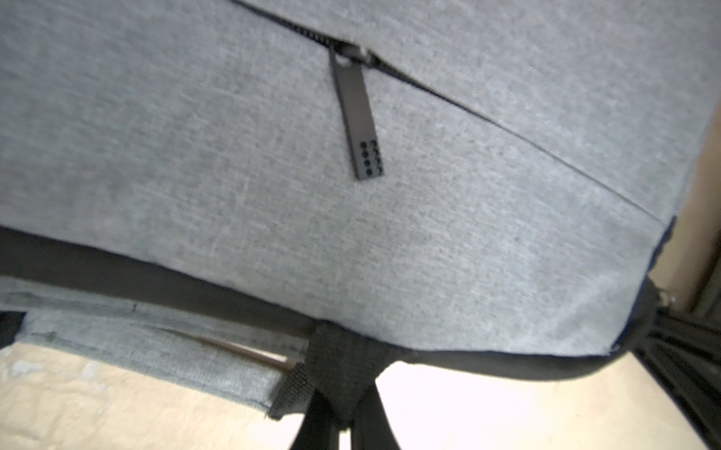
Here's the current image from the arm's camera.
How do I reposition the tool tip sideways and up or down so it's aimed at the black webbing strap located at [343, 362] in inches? Left by 0.1 inches and up by 0.5 inches.
